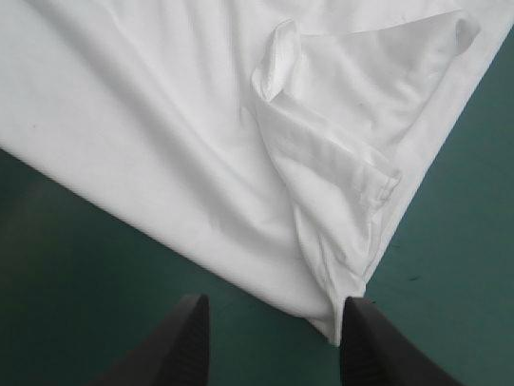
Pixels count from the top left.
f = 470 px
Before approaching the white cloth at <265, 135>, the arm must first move 0.5 cm to the left and 0.7 cm up.
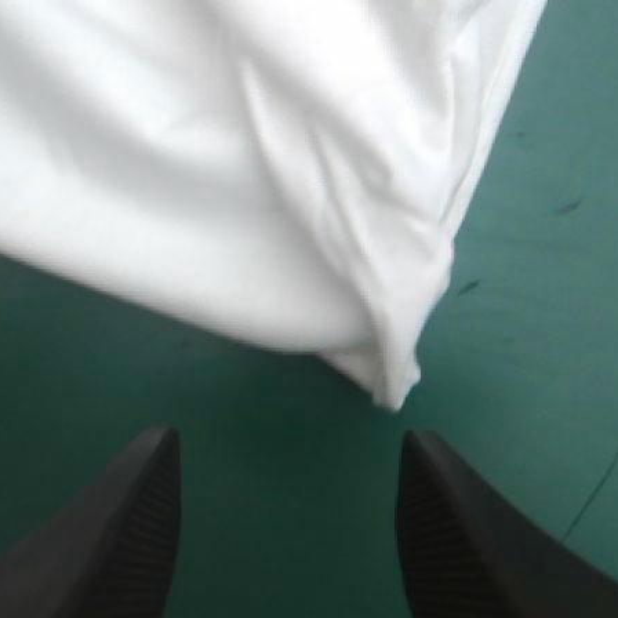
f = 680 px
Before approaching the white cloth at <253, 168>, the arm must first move 0.9 cm to the left and 4.3 cm up.
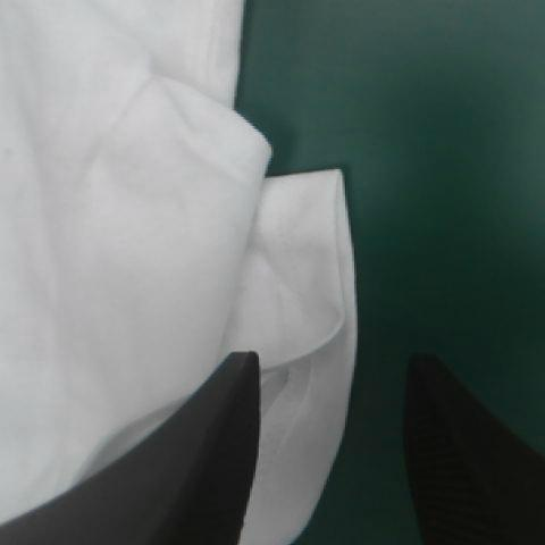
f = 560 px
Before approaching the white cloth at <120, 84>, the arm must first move 5.3 cm to the left and 6.1 cm up.
